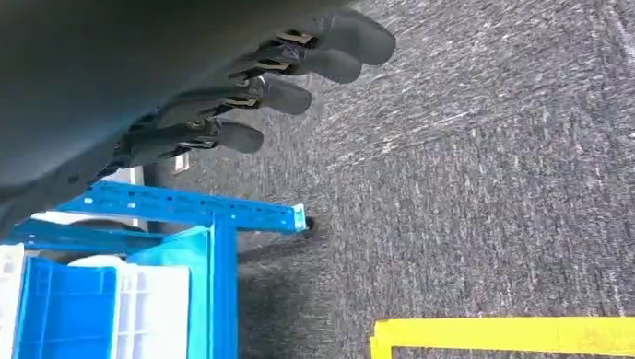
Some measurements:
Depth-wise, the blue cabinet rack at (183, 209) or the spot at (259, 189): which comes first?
the blue cabinet rack at (183, 209)

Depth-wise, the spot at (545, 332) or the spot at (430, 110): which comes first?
the spot at (545, 332)

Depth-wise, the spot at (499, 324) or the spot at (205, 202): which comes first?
the spot at (499, 324)

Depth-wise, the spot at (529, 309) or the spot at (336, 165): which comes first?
the spot at (529, 309)

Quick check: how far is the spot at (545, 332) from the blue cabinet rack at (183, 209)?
389 mm

